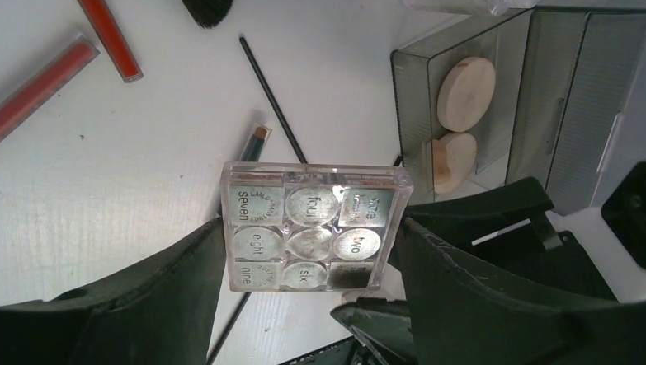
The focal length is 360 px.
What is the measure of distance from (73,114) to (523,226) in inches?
11.22

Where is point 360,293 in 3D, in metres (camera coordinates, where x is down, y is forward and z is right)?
(0.054, 0.171, 0.018)

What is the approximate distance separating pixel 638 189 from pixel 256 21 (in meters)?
0.252

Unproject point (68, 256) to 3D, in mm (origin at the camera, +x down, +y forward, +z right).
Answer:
(54, 251, -184)

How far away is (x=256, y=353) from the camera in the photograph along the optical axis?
16.69 inches

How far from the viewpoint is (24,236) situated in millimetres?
229

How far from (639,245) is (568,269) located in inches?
1.30

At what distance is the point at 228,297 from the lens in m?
0.360

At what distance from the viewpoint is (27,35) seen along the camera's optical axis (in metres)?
0.190

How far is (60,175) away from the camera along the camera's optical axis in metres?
0.227

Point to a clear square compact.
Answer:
[318, 206]

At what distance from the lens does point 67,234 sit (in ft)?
0.801

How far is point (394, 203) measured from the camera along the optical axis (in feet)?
0.448

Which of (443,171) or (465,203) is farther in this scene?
(443,171)

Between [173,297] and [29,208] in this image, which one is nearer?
[173,297]

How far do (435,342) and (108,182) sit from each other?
9.40 inches

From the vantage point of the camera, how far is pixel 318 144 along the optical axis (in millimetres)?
346

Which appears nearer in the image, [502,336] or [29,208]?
[502,336]
